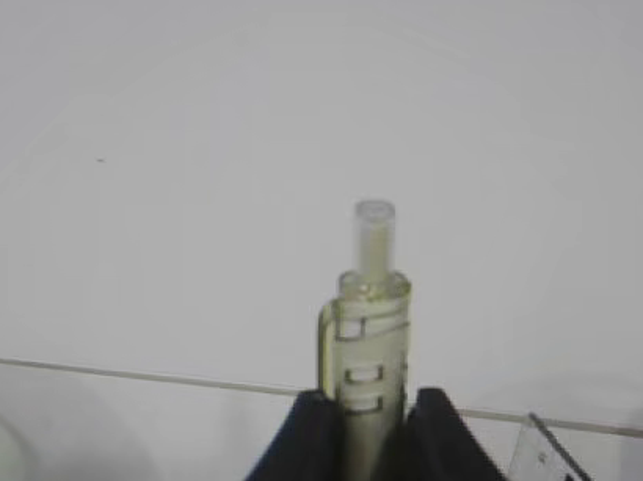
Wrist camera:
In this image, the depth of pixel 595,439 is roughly 322 mm.
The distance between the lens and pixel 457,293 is 392 mm.
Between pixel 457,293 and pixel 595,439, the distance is 102 mm.
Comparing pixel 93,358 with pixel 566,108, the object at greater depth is pixel 566,108.
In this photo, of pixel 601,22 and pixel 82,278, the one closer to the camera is pixel 82,278.
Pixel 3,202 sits 458 mm from the camera.
